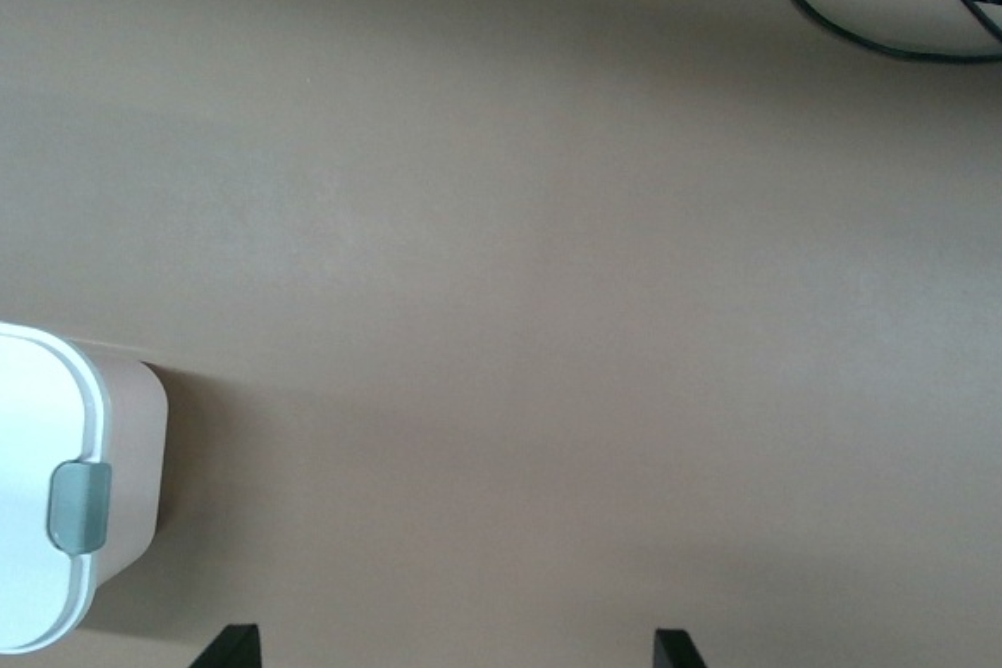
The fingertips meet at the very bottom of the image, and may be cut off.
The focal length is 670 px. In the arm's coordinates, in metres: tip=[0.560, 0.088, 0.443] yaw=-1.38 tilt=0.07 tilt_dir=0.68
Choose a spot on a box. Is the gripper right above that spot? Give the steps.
Box: pixel (59, 426)
Where the gripper would land: (509, 445)
Gap right in the picture ≈ -0.308 m
Gap up in the picture ≈ 0.034 m
Picture right, in the arm's axes = (cos(yaw), sin(yaw)) = (cos(-1.38), sin(-1.38)) = (0.190, -0.982)
Picture up, in the arm's axes = (-sin(yaw), cos(yaw)) = (0.982, 0.190)
Move = gap right × picture right + gap up × picture up = -0.308 × (0.190, -0.982) + 0.034 × (0.982, 0.190) = (-0.025, 0.309) m
Goal = tip + move = (0.560, 0.088) + (-0.025, 0.309) = (0.535, 0.397) m
Distance to move = √((-0.025)² + 0.309²) = 0.310 m
Lined up (within 0.02 m)? 0.310 ≥ 0.02, so no
